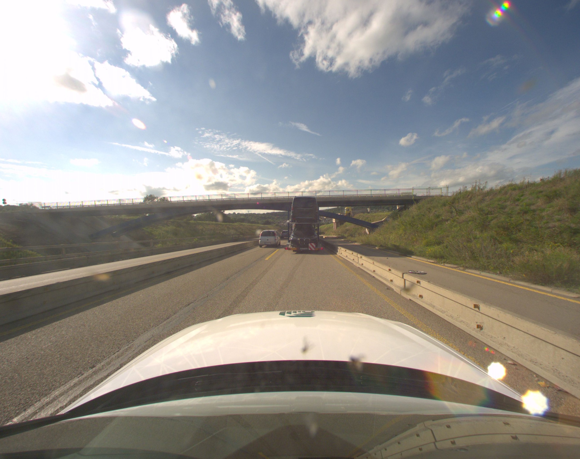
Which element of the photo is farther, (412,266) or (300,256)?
(300,256)

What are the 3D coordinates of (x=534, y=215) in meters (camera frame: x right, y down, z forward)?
(10.45, -0.52, 9.41)

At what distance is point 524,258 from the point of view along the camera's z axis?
19.7ft

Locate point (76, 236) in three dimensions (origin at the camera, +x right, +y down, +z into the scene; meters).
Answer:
(-43.91, 1.57, 43.74)

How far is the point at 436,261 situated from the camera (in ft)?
31.0

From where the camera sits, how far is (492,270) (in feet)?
23.1

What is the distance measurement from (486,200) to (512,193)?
4.93 feet

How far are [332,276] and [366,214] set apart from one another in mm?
57256

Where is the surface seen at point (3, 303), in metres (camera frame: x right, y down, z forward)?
(-4.81, 1.22, 3.60)

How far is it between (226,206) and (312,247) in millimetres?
32735

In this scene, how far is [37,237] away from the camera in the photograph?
3757 centimetres

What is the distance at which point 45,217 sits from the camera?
43.6 metres

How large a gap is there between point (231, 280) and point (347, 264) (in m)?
5.01

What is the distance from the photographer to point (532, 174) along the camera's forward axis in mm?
14902

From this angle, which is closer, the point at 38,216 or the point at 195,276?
the point at 195,276

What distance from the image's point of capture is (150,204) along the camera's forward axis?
43996 mm

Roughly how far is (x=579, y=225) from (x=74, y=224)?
70510mm

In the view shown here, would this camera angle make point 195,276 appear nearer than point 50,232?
Yes

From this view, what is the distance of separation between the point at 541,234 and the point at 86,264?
22.5m

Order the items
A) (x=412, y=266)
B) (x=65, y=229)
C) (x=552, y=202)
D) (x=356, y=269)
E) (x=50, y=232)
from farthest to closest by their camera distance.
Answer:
(x=65, y=229)
(x=50, y=232)
(x=552, y=202)
(x=412, y=266)
(x=356, y=269)

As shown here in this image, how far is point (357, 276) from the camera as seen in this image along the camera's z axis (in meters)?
7.03

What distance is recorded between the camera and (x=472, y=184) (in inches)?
754

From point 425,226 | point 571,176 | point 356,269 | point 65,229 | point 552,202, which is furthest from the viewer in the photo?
point 65,229
